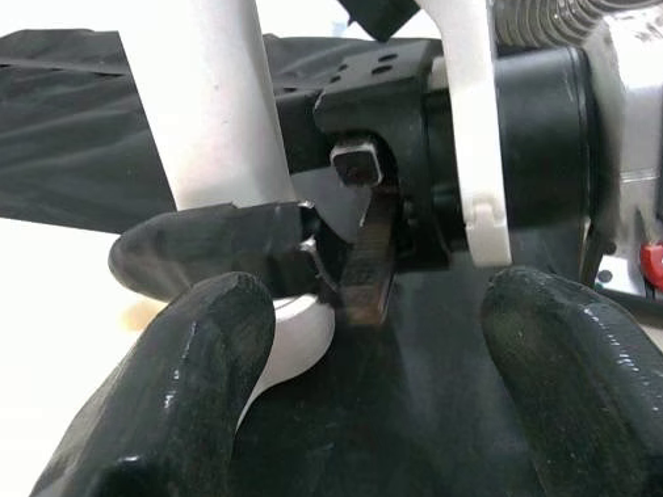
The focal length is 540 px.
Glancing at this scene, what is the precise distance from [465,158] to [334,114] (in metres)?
0.035

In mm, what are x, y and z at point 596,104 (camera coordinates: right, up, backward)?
(57, 31, -114)

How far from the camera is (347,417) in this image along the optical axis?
188 mm

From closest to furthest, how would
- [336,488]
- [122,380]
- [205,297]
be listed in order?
[122,380]
[205,297]
[336,488]

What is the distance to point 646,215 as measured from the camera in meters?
0.115

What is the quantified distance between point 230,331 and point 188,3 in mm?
90

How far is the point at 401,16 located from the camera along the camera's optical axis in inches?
4.69

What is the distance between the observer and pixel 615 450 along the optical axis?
60 mm

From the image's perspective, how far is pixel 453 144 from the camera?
4.60 inches

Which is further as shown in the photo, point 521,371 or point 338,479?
point 338,479

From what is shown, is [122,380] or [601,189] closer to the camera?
[122,380]

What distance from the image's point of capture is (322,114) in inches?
5.08

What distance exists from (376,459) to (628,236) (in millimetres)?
106

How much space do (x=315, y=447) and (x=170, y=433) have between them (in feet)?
0.431

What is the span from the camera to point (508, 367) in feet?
0.302

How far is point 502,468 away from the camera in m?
0.167

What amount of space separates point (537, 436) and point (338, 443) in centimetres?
11.1

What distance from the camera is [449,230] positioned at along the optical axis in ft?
0.414

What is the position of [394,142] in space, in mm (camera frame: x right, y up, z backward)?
(14, 24, -122)

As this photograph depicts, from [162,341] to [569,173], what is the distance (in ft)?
0.305

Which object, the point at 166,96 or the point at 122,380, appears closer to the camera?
the point at 122,380

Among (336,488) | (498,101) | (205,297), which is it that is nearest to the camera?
(205,297)

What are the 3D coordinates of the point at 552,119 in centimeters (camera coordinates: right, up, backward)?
(4.8, 2.8, -11.6)
